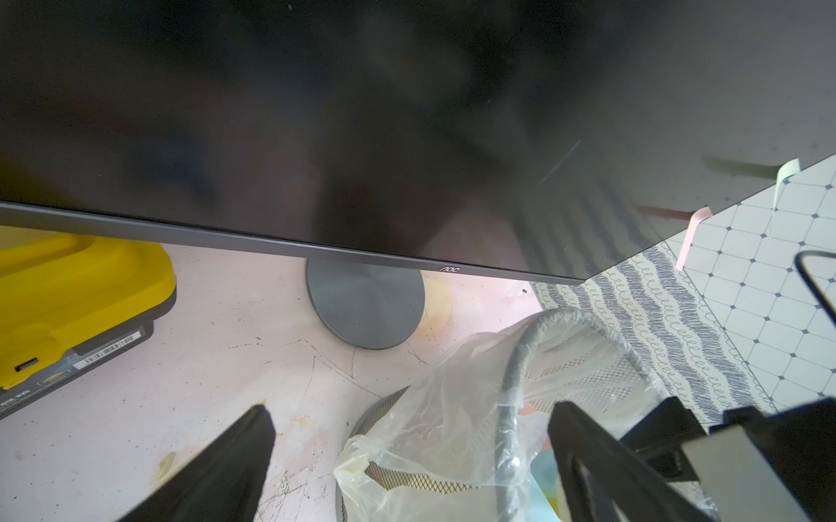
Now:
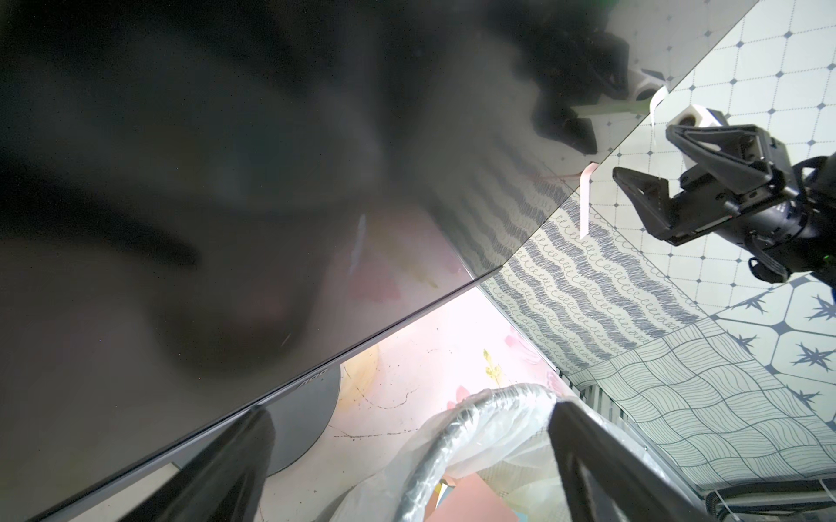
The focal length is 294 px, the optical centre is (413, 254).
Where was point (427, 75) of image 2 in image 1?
[661, 70]
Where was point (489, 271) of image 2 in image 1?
[575, 275]
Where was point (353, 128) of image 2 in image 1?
[618, 83]
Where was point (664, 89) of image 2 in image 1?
[795, 163]
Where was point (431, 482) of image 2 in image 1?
[550, 322]
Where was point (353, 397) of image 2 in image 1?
[426, 332]
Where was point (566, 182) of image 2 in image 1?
[678, 214]
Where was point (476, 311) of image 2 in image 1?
hidden
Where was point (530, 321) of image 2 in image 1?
hidden
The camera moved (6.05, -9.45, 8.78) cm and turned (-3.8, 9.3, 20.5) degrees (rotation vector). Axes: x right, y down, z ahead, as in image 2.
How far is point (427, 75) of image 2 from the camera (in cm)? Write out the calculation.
Same point in image 1: (661, 70)
Lens distortion: small, but non-square pixels can throw off triangulation
Estimated depth ~ 7.7 cm
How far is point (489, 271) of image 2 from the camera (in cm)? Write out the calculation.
Same point in image 1: (575, 275)
Lens distortion: small
With the camera's turn undone = (575, 275) rotated by (3.8, -9.3, -20.5) degrees = (513, 209)
Parallax in y = 209 - 271 = -62 px
Pixels from centre = 209 - 254 = -45 px
Depth = (focal length * move down - pixels from centre * move ahead) / parallax = (294 * (-9.45) - (-45) * 8.78) / (-62) = (-2778.3 - (-395.1)) / (-62) = -2383.2 / (-62) = 38.4 cm
